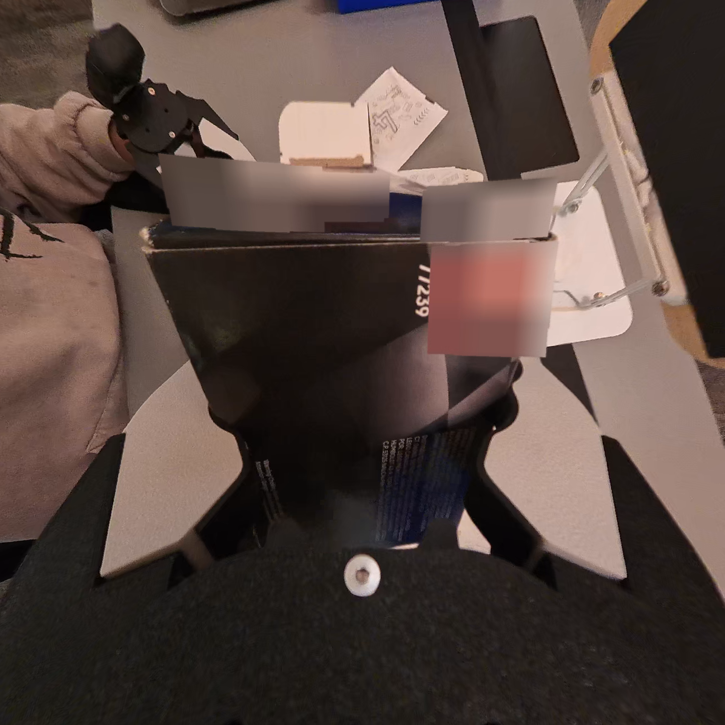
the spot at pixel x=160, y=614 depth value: 4.5 centimetres
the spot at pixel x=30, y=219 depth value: 43.7 centimetres
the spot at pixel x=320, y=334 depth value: 7.1 centimetres
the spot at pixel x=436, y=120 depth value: 44.5 centimetres
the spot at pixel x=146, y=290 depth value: 43.5 centimetres
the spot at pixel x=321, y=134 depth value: 18.8 centimetres
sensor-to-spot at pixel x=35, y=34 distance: 137.7 centimetres
